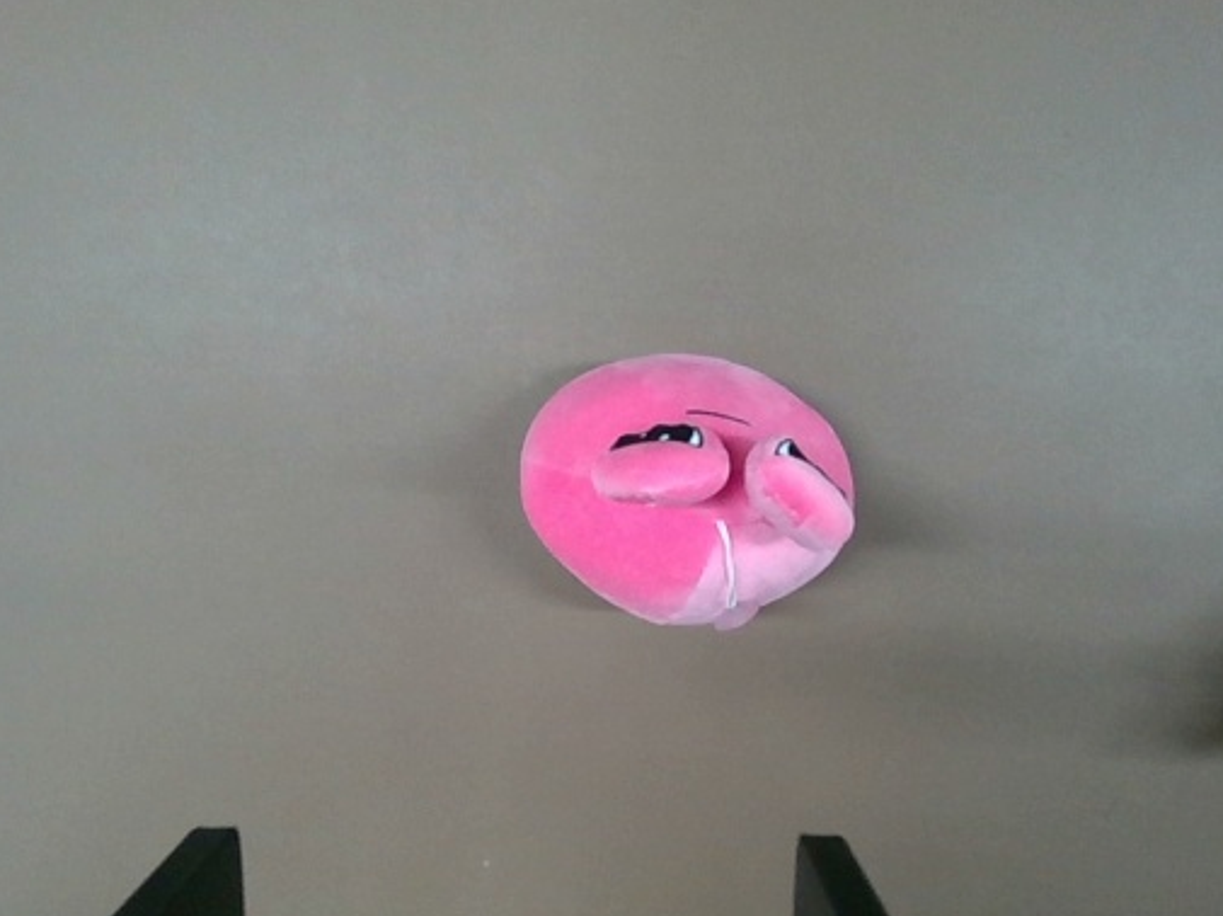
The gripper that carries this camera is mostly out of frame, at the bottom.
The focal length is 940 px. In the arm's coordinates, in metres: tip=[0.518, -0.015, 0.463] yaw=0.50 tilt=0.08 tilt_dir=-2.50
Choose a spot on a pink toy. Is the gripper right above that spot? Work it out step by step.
Pink toy: at (686, 485)
Where the gripper would land: (609, 590)
Gap right in the image ~ 0.039 m
Gap up in the image ~ 0.059 m
Image right, in the arm's axes = (cos(yaw), sin(yaw)) = (cos(0.50), sin(0.50)) = (0.878, 0.479)
Image up, in the arm's axes = (-sin(yaw), cos(yaw)) = (-0.479, 0.878)
Move = gap right * image right + gap up * image up = 0.039 * (0.878, 0.479) + 0.059 * (-0.479, 0.878) = (0.006, 0.070) m
New position = tip + move = (0.518, -0.015) + (0.006, 0.070) = (0.524, 0.055) m
Length of the move = sqrt(0.006**2 + 0.070**2) = 0.070 m
Lined up (within 0.02 m)? 0.070 >= 0.02, so no
